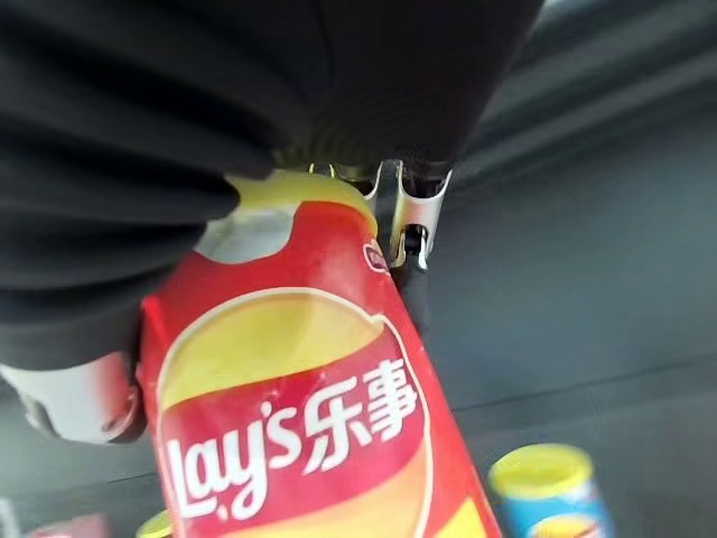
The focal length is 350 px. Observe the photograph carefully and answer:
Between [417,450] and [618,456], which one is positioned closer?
[417,450]

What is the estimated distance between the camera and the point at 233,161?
0.194 feet

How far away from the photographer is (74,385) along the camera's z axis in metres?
0.072

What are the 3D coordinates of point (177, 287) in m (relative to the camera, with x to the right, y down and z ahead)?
(-0.035, 0.000, 0.076)

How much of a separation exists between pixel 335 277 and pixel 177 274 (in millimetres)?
34

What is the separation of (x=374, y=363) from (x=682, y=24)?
34.9 centimetres

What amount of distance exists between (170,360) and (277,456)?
0.029m

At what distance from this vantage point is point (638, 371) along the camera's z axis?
0.377 m

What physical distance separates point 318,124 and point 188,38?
0.029 m

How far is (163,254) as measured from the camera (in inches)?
2.40

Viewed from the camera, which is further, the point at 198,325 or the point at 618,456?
the point at 618,456

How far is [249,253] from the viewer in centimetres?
7.8

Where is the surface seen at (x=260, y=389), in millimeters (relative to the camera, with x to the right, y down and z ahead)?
(-16, 20, 70)

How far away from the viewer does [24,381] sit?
0.069 metres

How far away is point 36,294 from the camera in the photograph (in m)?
0.056

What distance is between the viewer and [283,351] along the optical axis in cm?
7.2

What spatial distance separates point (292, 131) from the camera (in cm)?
6.5

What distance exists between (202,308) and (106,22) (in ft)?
0.164

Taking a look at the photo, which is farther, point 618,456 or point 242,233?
point 618,456

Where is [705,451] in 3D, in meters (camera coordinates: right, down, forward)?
(0.372, 0.168, 0.356)

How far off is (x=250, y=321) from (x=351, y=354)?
2.2 cm
